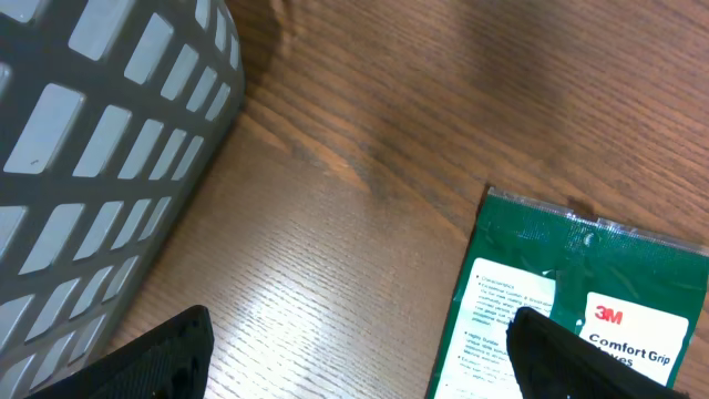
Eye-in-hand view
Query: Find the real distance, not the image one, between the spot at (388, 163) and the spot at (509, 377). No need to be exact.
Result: That's roughly 15 cm.
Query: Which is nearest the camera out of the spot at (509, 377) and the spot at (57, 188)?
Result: The spot at (57, 188) is closer.
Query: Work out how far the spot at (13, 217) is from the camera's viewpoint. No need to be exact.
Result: Around 10 cm.
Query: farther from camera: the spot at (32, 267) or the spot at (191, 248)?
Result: The spot at (191, 248) is the farther one.
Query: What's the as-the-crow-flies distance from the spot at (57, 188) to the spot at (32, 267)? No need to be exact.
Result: I'd say 3 cm.
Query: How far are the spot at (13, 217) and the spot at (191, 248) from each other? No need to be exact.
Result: 14 cm or so.
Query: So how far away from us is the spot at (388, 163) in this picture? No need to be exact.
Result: Depth: 23 cm.
